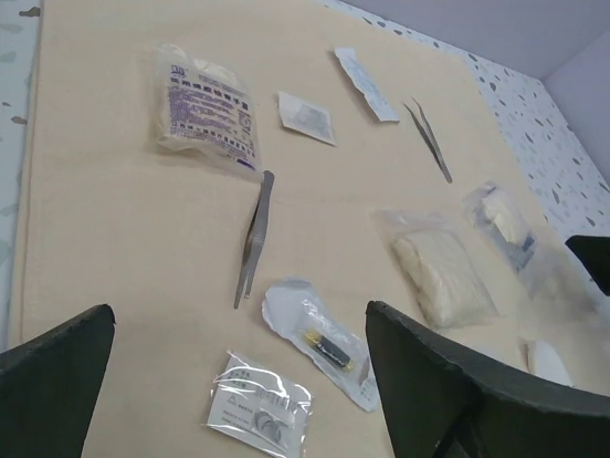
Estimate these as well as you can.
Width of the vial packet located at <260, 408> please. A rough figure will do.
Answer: 2 inches
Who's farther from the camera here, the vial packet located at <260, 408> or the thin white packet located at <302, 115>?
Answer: the thin white packet
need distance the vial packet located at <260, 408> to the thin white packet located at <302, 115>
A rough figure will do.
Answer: 11 inches
